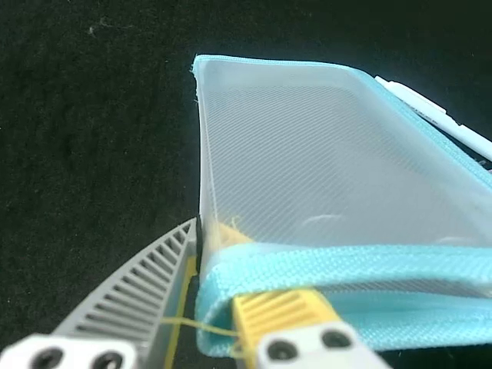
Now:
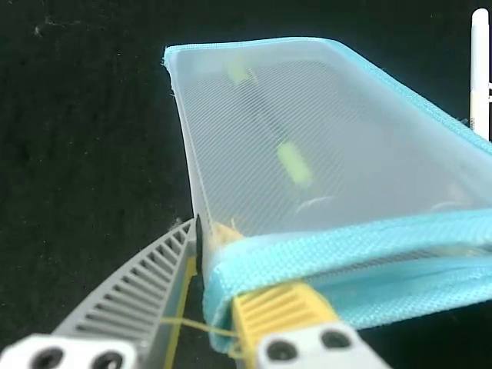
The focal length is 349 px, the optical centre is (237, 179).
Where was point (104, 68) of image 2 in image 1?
[151, 73]
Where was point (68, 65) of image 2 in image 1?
[117, 67]
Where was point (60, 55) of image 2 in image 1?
[110, 56]
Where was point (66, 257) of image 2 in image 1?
[95, 252]
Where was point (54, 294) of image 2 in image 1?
[80, 288]
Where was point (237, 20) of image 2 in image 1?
[283, 39]
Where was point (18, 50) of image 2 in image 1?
[71, 47]
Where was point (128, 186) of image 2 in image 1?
[162, 189]
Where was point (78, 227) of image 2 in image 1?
[110, 224]
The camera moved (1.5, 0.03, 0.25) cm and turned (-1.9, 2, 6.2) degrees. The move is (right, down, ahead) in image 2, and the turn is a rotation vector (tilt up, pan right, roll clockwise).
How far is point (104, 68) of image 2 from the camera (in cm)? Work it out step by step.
Match in image 1: (151, 73)
Lens distortion: small
Corrected for the turn = (151, 73) rotated by (1.9, -2, -6.2) degrees = (125, 70)
Shift in x = 125 − 104 = 21 px
Pixels from centre = 125 − 237 = -112 px
Depth = (focal length × move right − pixels from centre × move ahead) / shift = (349 × 1.5 − (-112) × 0.25) / 21 = (523.5 − (-28)) / 21 = 551.5 / 21 = 26.3 cm
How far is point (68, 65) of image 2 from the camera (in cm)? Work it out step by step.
Match in image 1: (117, 67)
Lens distortion: small
Corrected for the turn = (117, 67) rotated by (1.9, -2, -6.2) degrees = (89, 67)
Shift in x = 89 − 68 = 21 px
Pixels from centre = 89 − 237 = -148 px
Depth = (focal length × move right − pixels from centre × move ahead) / shift = (349 × 1.5 − (-148) × 0.25) / 21 = (523.5 − (-37)) / 21 = 560.5 / 21 = 26.7 cm
